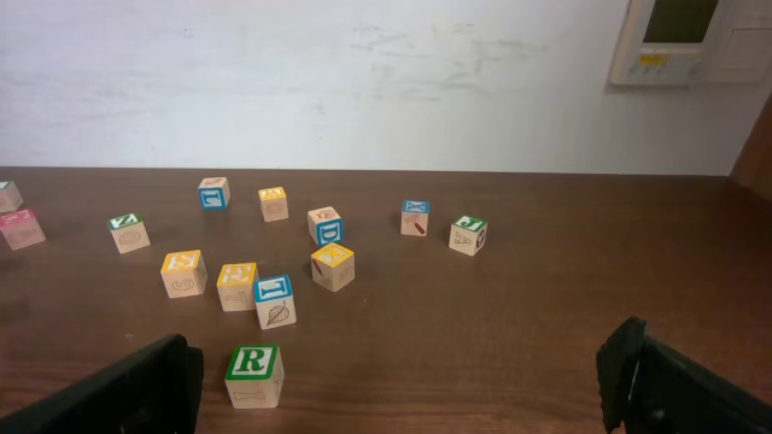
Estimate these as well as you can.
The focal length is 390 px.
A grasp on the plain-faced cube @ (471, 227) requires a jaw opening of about 3.8 cm.
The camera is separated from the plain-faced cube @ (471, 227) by 42.0 cm.
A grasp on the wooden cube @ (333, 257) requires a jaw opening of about 4.0 cm.
